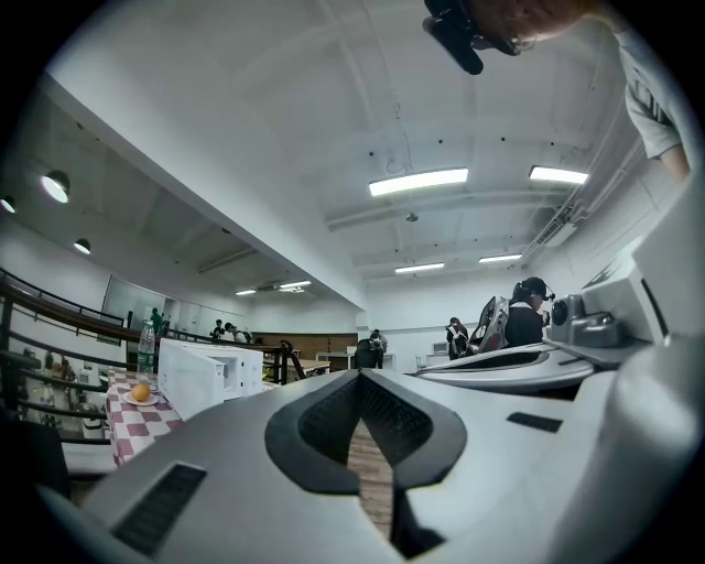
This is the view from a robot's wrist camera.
Tell me how much more distant point (229, 305) is than point (259, 158). No need to be exact. Tell me briefly. About 3.8 m.
depth of the microwave located at (210, 375)
No need to be exact. Tell me briefly. 0.3 m from the camera.
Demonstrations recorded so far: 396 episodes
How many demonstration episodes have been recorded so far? A total of 396 episodes have been recorded so far.
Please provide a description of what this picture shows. The picture is a wide-angle view of a large indoor space with white walls and ceiling lights, showing a grey device in the foreground, a table with several items on the left, and several people in the room.
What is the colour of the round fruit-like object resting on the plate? Orange.
What distance separates point (413, 177) from the camera? No need to be exact. Tell me briefly. Depth: 1.7 m.
